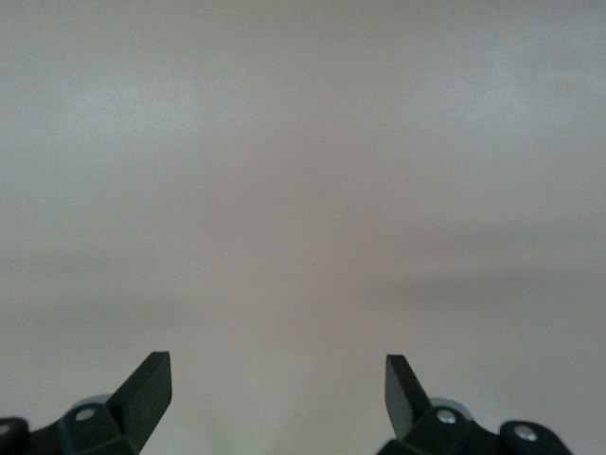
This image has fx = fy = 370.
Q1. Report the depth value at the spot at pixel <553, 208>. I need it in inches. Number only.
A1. 20.7

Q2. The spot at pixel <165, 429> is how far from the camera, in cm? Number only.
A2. 61.2

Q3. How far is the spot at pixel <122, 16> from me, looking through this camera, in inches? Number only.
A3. 19.1

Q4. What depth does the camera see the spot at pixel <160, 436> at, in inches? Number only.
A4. 24.2

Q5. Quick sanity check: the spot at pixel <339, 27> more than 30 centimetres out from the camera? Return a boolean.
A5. True

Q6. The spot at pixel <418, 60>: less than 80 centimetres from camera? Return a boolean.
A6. True

